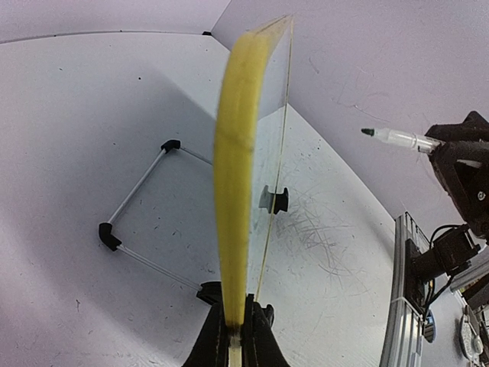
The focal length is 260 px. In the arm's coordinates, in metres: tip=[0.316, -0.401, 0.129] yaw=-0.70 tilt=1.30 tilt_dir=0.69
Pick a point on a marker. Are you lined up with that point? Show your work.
Marker: at (420, 143)
Spot straight below the gripper: (153, 343)
Error right in the image: about 0.069 m
Error up in the image: about 0.069 m
Image right, in the arm's axes = (cos(yaw), sin(yaw)) = (cos(-0.70), sin(-0.70)) = (0.765, -0.644)
Image up, in the arm's axes = (-sin(yaw), cos(yaw)) = (0.644, 0.765)
Move = error right * image right + error up * image up = 0.069 * (0.765, -0.644) + 0.069 * (0.644, 0.765) = (0.097, 0.008) m
Target = tip + move = (0.316, -0.401) + (0.097, 0.008) = (0.413, -0.393) m
Length of the move = sqrt(0.097^2 + 0.008^2) = 0.097 m
Lined up (within 0.02 m)? 0.097 >= 0.02, so no
